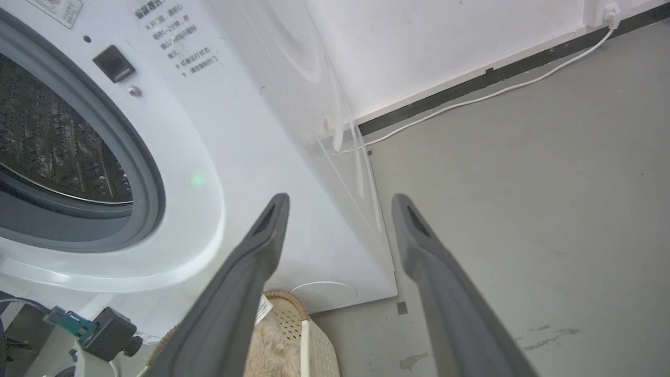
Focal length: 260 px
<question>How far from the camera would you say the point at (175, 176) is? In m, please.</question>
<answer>0.264m</answer>
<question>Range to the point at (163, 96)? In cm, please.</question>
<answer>20.3cm</answer>
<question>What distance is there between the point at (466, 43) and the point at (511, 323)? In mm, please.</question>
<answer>634mm</answer>
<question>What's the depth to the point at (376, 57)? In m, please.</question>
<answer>0.667m</answer>
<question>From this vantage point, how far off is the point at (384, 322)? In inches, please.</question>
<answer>17.2in</answer>
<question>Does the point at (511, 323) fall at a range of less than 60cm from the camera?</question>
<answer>yep</answer>
